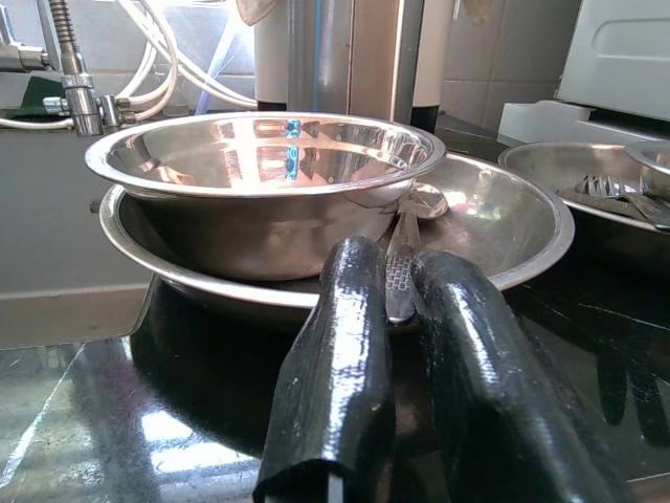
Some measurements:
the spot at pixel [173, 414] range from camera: 11.6 cm
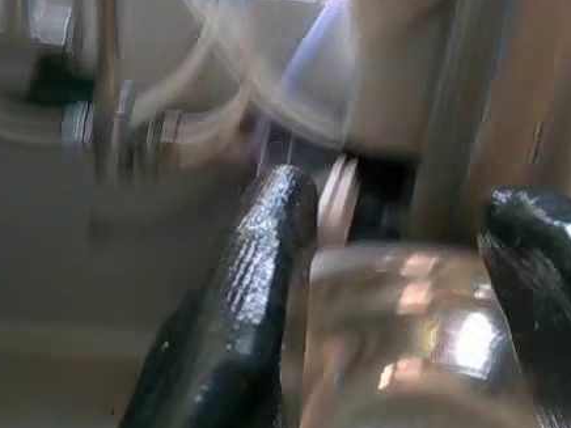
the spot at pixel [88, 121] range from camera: 33.2 cm
